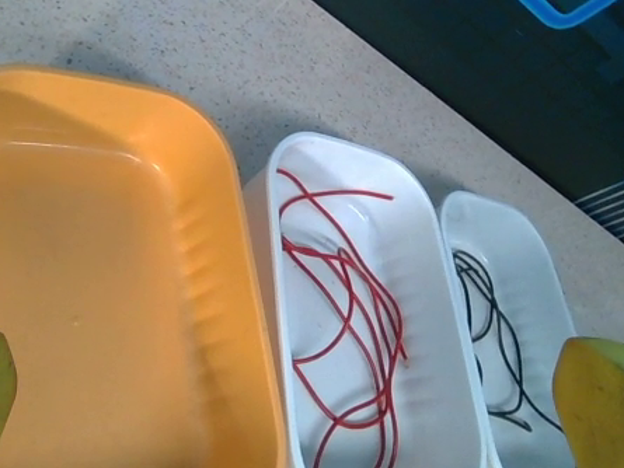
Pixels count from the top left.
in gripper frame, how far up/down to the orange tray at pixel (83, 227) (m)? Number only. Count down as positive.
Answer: 0.108
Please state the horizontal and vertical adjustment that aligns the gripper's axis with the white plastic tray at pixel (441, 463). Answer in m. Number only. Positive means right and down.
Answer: 0.107, 0.271
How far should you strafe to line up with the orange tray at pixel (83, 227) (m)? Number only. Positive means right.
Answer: -0.119
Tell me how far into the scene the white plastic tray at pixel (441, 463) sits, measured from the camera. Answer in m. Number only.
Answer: 0.364
